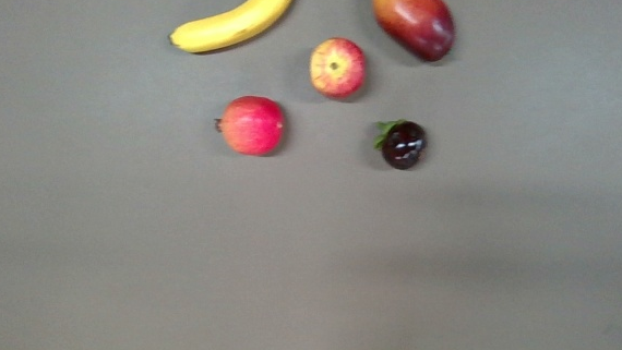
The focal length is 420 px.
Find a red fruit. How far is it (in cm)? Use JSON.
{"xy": [251, 123], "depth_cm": 52.4}
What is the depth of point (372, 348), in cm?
64.9
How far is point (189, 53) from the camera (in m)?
0.573
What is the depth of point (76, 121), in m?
0.608
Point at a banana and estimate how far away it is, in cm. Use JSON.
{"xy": [219, 31], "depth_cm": 53.0}
